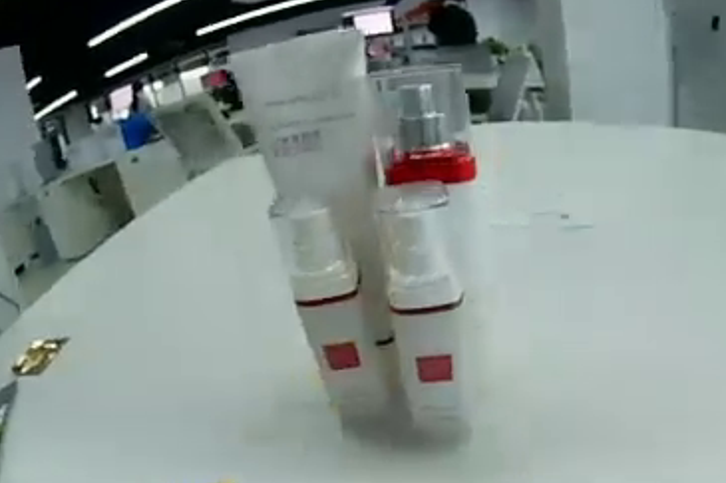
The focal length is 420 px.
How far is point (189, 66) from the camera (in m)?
4.695
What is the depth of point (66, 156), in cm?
257.8
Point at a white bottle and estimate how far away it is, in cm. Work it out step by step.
Position in the image: (323, 269)
Edge pixels: (301, 316), (360, 299)
Size in the image = sqrt((360 - 301)^2 + (316 - 299)^2) = 61 px
True size: about 2.6 cm
Depth = focal length * true size / size in the image = 420 * 2.6 / 61 = 17.9 cm
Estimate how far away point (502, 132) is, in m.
0.767
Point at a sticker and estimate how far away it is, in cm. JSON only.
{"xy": [341, 354], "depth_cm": 18.4}
